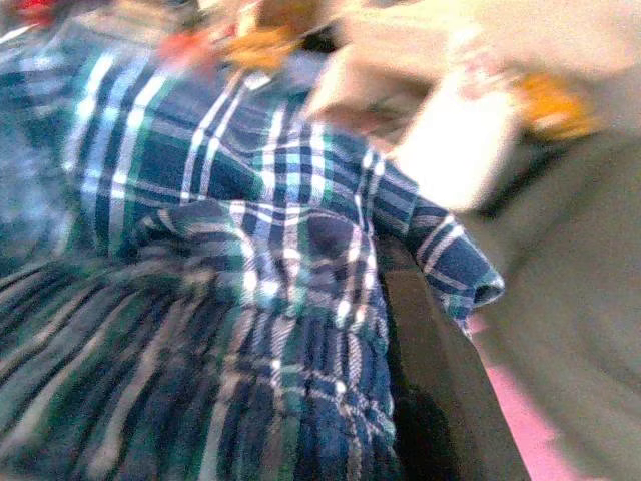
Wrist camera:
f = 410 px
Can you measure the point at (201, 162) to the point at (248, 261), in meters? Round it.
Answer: It comes to 0.03 m.
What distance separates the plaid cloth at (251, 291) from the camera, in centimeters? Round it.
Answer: 7 cm or so.
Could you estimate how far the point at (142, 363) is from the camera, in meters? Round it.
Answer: Roughly 0.07 m.
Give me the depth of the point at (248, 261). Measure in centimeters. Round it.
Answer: The camera is 8 cm from the point at (248, 261).
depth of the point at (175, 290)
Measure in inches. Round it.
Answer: Maybe 3 in.
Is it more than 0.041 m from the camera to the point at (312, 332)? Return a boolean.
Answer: True
